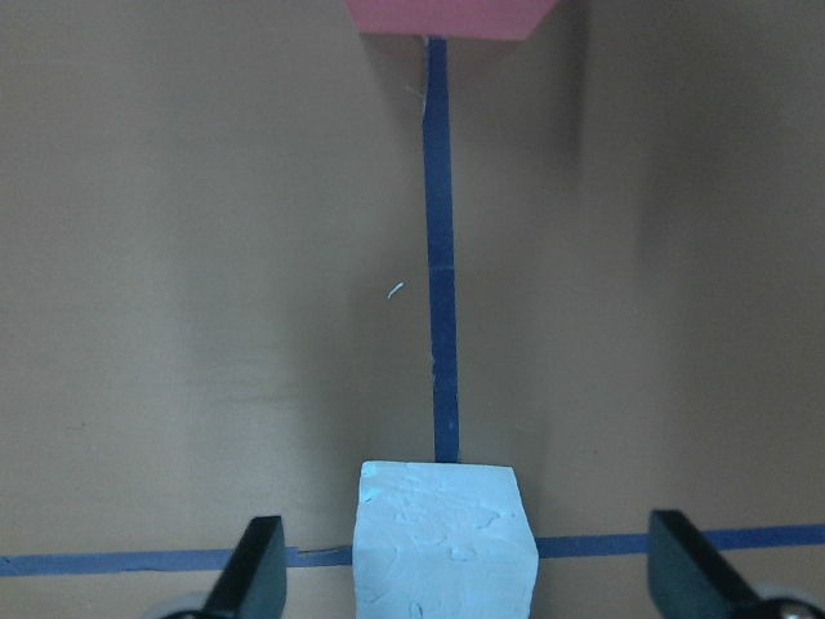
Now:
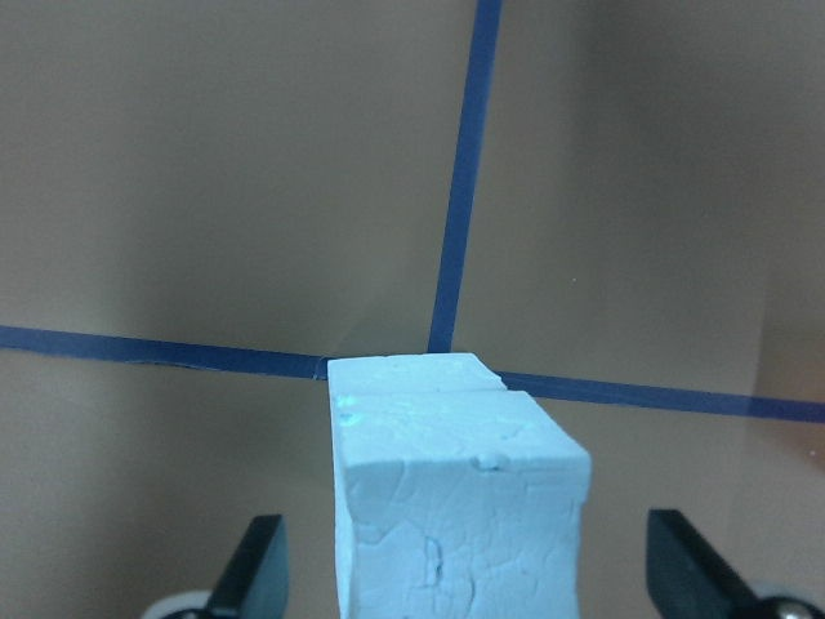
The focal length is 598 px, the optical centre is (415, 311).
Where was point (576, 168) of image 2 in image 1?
out of view
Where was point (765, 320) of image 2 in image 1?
out of view
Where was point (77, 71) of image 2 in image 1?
out of view
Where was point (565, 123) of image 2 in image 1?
out of view
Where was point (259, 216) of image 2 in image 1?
out of view
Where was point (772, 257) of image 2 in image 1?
out of view
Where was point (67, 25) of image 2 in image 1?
out of view
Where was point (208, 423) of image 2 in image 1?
out of view
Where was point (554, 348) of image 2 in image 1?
out of view
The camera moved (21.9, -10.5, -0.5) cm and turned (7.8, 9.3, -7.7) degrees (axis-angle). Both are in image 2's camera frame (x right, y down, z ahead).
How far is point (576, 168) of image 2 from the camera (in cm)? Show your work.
Match in image 1: out of view, so can't triangulate
Estimated depth ≈ 25.3 cm
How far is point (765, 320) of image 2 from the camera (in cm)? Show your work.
Match in image 1: out of view, so can't triangulate
Estimated depth ≈ 27.4 cm
